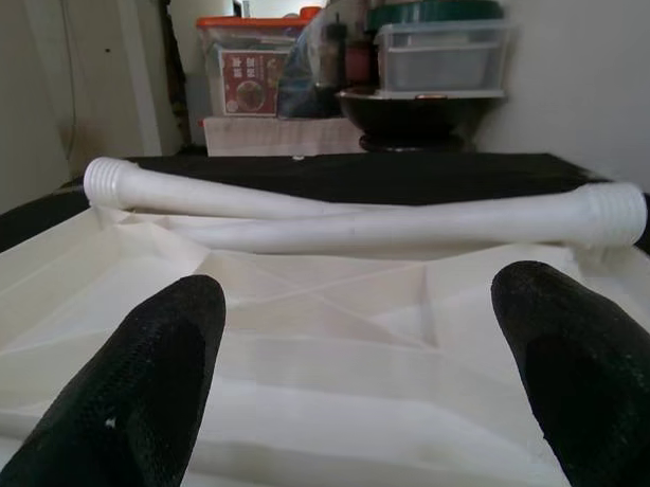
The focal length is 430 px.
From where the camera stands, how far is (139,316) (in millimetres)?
76

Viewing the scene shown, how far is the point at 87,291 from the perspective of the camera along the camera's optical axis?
0.350 m

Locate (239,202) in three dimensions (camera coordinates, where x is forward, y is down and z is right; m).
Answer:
(0.421, -0.039, -0.083)

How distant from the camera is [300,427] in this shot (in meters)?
0.225

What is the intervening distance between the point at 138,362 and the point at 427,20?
3.262ft

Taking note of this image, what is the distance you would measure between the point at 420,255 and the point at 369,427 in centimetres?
17.8

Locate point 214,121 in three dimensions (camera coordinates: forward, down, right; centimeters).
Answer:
(129.6, -36.4, -33.1)

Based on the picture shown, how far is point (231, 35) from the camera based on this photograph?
4.043ft

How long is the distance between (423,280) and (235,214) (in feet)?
0.626

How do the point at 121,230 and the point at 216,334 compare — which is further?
the point at 121,230

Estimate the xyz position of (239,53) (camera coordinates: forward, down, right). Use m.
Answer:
(1.248, -0.547, -0.246)

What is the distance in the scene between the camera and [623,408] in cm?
6.3

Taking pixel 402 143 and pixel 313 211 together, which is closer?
pixel 313 211

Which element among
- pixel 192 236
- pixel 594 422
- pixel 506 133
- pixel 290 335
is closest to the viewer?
pixel 594 422

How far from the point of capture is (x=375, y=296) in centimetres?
32.1

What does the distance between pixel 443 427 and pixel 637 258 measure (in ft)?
0.742

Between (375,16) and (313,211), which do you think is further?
(375,16)

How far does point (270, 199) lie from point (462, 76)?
709 mm

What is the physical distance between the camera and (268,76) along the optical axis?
127.2 centimetres

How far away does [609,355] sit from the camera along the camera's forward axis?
0.066 meters

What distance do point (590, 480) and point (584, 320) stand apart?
0.025 metres

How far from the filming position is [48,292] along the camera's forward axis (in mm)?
334

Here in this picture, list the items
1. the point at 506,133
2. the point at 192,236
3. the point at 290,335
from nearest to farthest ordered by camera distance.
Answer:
the point at 290,335 → the point at 192,236 → the point at 506,133
